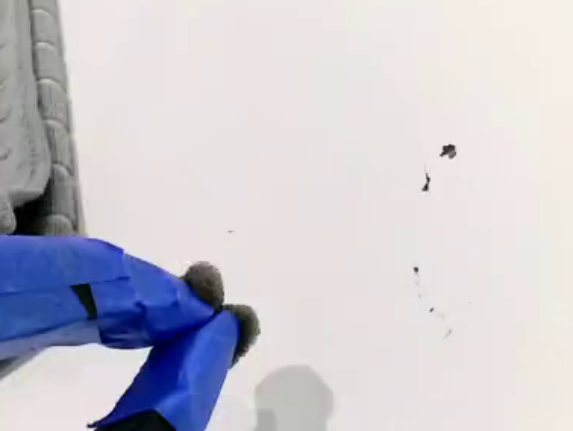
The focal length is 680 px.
The spot at pixel column 278, row 154 lies at roughly 19 centimetres from the camera.
The depth of the spot at pixel column 420, row 88 is 17 centimetres.
The range from the camera to the spot at pixel column 190, row 358 is 12 centimetres.
In the real scene, the spot at pixel column 190, row 358 and the spot at pixel column 435, row 91 are separated by 9 centimetres, point to point.
The distance separating the spot at pixel column 55, row 122 and the spot at pixel column 222, row 260 is roughly 13 centimetres.
The camera is separated from the spot at pixel column 299, row 137 by 19 centimetres.
Relative to the camera, the spot at pixel column 222, row 260 sits at a depth of 19 centimetres.
The estimated distance from the spot at pixel column 420, row 88 to the spot at pixel column 278, row 154 is 4 centimetres.
